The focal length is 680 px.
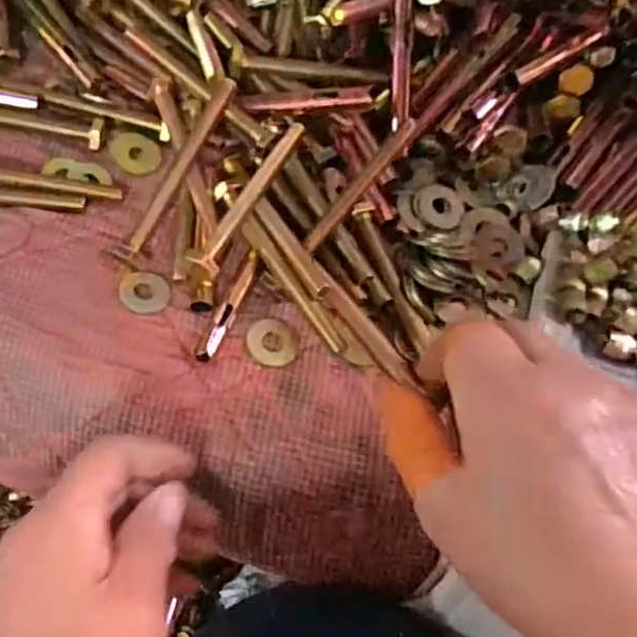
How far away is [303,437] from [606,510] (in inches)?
4.90

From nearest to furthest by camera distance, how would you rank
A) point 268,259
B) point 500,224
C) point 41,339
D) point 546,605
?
1. point 546,605
2. point 41,339
3. point 268,259
4. point 500,224

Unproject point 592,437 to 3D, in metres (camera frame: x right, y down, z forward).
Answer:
(0.079, 0.037, 0.224)

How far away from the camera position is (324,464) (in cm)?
30.2

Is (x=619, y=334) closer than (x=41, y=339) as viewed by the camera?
No

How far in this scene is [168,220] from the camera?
0.348 m

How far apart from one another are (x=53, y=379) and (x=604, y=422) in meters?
0.216

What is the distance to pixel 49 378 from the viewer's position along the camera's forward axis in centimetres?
29.4

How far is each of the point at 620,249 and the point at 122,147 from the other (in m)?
0.254

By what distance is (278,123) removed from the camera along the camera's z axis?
372mm

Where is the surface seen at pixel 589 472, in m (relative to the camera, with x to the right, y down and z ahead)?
(0.078, 0.047, 0.221)

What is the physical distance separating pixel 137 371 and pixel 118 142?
141mm

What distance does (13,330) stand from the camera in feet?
0.988

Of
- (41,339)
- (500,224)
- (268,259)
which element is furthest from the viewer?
(500,224)

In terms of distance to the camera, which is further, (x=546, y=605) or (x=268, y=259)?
(x=268, y=259)

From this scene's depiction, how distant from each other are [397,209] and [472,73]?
81mm

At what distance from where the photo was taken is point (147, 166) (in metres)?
0.366

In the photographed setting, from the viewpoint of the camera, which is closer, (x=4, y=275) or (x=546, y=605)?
(x=546, y=605)

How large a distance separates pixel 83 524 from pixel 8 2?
32.2 centimetres

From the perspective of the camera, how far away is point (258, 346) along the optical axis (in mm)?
323

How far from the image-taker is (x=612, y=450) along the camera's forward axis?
8.94 inches

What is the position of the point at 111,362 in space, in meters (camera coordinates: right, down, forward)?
(-0.095, 0.020, 0.298)

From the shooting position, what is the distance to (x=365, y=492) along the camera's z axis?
0.989ft
